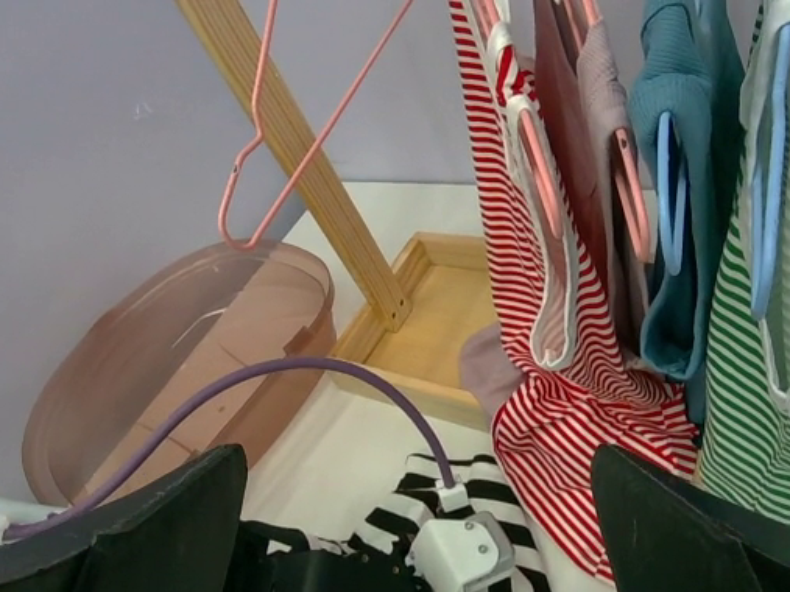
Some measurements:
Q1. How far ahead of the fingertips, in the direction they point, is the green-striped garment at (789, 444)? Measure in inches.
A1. about 3.4 in

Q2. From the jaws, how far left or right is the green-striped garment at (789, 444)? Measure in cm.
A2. 18.4 cm right

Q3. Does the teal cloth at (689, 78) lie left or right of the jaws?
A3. right

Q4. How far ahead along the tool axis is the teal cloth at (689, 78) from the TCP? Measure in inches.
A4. about 6.0 in

